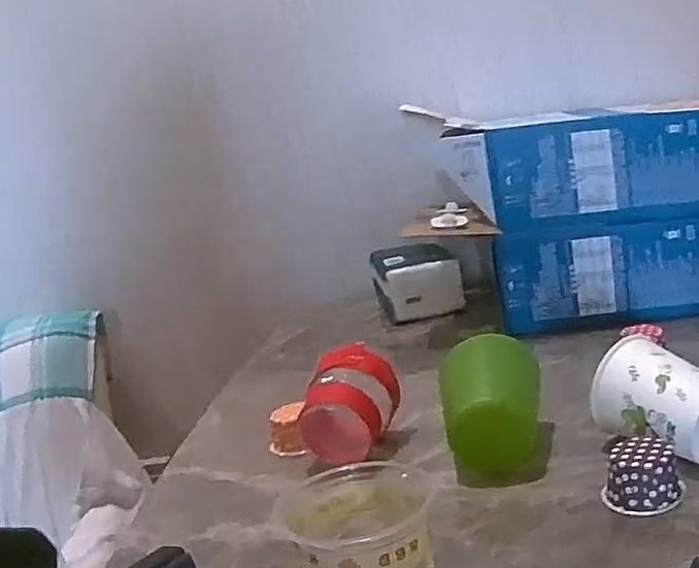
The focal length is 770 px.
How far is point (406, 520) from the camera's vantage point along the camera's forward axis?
0.314m

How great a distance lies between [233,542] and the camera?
459mm

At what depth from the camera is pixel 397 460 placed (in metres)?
0.527

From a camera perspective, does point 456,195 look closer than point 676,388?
No

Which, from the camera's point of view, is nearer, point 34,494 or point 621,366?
point 621,366

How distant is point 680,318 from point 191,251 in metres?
0.627

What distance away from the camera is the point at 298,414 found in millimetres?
577

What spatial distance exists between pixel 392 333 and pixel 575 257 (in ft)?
0.721

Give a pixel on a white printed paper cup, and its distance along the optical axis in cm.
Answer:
(665, 393), 42.6 cm

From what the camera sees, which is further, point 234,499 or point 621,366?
point 234,499

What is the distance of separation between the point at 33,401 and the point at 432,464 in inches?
26.25

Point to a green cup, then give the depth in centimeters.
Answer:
(490,403), 46.1 centimeters

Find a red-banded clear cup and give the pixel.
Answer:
(347, 403)

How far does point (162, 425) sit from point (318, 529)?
2.615 ft

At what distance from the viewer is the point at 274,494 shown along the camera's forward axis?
20.24 inches

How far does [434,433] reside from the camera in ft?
1.827

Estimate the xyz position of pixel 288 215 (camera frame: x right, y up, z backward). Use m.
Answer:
(-0.080, 0.088, -0.993)

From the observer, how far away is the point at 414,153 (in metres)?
0.955

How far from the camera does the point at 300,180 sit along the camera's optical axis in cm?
98.2

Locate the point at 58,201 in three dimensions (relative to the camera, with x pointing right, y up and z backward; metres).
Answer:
(-0.411, 0.123, -1.031)
